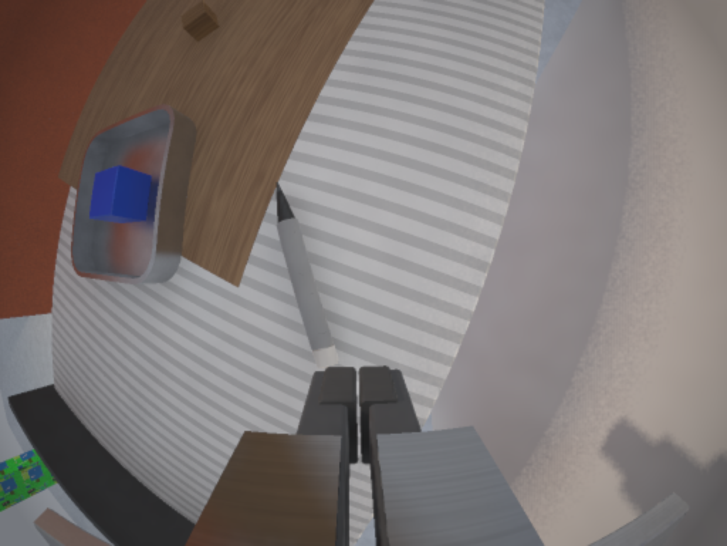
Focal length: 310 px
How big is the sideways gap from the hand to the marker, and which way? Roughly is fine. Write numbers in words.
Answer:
three centimetres to the left
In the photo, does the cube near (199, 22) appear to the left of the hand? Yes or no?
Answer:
yes
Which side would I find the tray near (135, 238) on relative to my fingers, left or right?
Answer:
left
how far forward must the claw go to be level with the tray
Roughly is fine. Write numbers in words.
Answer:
sixteen centimetres
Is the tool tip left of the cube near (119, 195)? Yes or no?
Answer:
no
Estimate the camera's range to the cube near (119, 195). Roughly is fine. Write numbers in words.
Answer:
twenty-one centimetres
